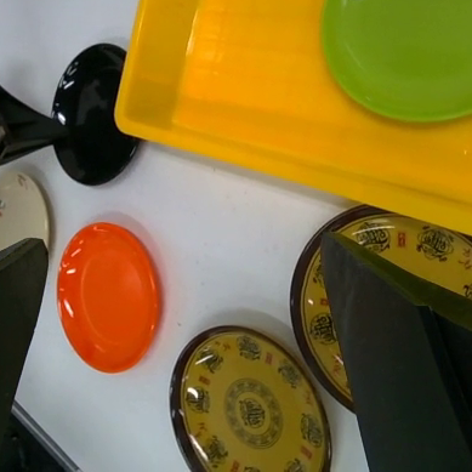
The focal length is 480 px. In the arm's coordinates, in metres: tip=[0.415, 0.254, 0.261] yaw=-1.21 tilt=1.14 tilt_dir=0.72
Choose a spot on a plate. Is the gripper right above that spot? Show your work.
Plate: at (248, 411)
Where the gripper would land: (395, 248)
Error right in the picture ≈ -0.128 m
Error up in the picture ≈ -0.131 m
Picture right, in the arm's axes = (cos(yaw), sin(yaw)) = (cos(-1.21), sin(-1.21)) = (0.353, -0.936)
Picture up, in the arm's axes = (-sin(yaw), cos(yaw)) = (0.936, 0.353)
Move = error right · picture right + error up · picture up = -0.128 · (0.353, -0.936) + (-0.131) · (0.936, 0.353) = (-0.168, 0.074) m
Target = tip + move = (0.415, 0.254) + (-0.168, 0.074) = (0.247, 0.328) m
Length of the move = √((-0.168)² + 0.074²) = 0.184 m
Lined up (within 0.02 m)? 0.184 ≥ 0.02, so no
